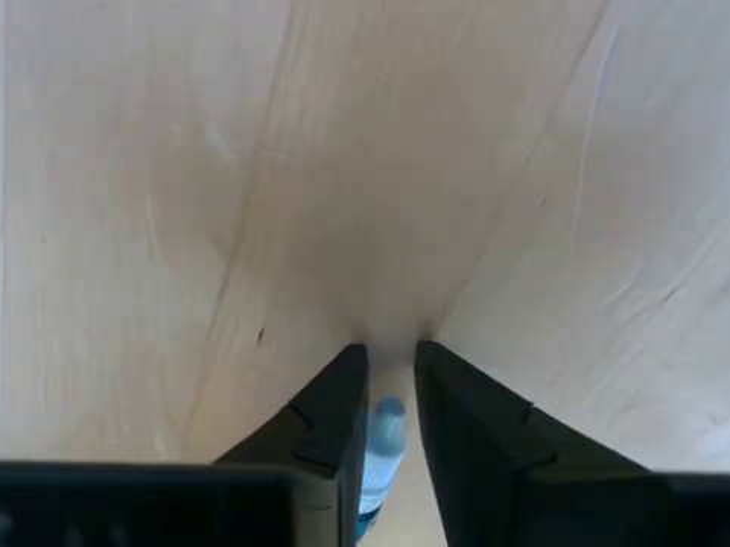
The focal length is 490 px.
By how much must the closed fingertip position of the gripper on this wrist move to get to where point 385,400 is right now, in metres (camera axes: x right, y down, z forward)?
(0.002, 0.010, 0.007)

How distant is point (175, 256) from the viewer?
0.099 meters

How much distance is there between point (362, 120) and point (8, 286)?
0.083m

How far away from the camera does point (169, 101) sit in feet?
0.284

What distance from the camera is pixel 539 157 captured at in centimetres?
9.3

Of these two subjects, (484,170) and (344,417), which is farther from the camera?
(484,170)

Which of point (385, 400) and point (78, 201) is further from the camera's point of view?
point (385, 400)

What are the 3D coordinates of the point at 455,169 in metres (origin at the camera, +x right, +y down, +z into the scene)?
(0.017, -0.019, 0.093)

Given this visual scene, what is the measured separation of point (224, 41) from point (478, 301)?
0.228 feet

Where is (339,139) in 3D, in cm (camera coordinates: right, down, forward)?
(-0.5, -2.5, 9.0)

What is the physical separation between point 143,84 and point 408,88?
4.7 cm

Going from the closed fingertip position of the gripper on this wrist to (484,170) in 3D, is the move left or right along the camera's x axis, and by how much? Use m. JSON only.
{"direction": "right", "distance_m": 0.019}

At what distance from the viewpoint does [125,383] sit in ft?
0.366

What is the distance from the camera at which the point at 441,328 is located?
0.108 meters

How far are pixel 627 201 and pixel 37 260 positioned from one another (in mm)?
119

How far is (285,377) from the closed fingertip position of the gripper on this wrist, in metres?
0.022

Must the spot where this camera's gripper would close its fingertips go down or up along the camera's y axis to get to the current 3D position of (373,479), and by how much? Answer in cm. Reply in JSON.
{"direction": "down", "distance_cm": 3.1}

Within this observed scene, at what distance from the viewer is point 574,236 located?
0.326ft

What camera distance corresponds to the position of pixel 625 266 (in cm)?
10.3

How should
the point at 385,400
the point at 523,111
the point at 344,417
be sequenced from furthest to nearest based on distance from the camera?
1. the point at 385,400
2. the point at 523,111
3. the point at 344,417

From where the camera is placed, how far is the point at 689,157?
94 millimetres

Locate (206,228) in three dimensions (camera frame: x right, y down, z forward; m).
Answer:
(-0.032, -0.009, 0.097)

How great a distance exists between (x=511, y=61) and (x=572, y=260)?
0.133 feet

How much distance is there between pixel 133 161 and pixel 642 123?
0.094 m

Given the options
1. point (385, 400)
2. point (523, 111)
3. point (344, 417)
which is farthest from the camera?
point (385, 400)

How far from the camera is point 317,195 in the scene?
0.310ft

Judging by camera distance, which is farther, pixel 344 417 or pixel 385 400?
pixel 385 400
